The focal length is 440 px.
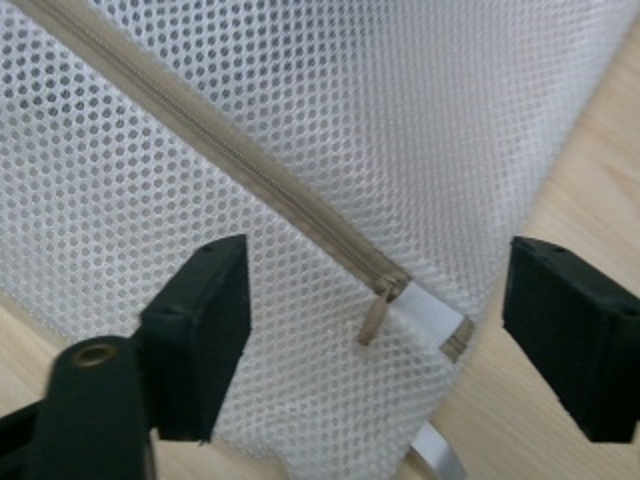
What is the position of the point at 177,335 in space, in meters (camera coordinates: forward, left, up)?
(0.068, 0.022, -0.015)

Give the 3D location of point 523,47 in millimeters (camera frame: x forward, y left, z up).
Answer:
(193, -93, 88)

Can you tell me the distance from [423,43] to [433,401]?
5.92 inches

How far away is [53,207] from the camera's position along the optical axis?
0.576 ft

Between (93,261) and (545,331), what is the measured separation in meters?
0.160

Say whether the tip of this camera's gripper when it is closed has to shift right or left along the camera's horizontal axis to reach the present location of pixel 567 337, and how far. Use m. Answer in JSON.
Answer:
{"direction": "right", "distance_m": 0.031}

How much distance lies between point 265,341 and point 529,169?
0.135 metres

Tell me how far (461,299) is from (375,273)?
0.121 feet

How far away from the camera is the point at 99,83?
17.8 centimetres

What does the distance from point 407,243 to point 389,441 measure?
7.6cm

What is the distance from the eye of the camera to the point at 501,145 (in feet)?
0.616

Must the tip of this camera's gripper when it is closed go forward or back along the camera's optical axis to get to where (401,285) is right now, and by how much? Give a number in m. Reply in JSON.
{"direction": "forward", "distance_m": 0.061}

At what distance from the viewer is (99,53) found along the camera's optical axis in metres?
0.186

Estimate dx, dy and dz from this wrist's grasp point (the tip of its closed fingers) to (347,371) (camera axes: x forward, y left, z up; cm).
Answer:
(5.2, 0.4, -4.1)

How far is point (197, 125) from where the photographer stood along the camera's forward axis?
0.180 meters

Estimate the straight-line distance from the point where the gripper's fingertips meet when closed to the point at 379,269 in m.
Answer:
0.062

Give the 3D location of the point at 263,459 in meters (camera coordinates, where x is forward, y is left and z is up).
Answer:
(0.163, 0.021, -0.082)

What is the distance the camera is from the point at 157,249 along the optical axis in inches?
6.79

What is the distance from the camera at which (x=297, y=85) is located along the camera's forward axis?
0.180m

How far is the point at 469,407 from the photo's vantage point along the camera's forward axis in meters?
0.168

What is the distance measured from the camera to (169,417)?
0.070m

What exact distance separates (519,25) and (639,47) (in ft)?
0.207
